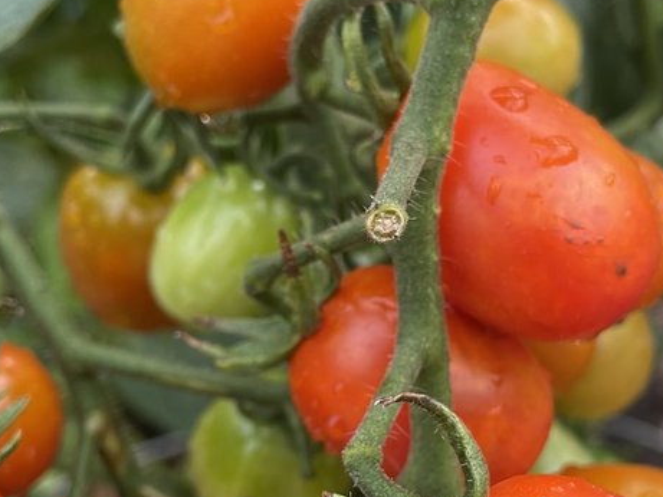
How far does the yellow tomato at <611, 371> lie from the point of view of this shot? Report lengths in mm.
254 millimeters
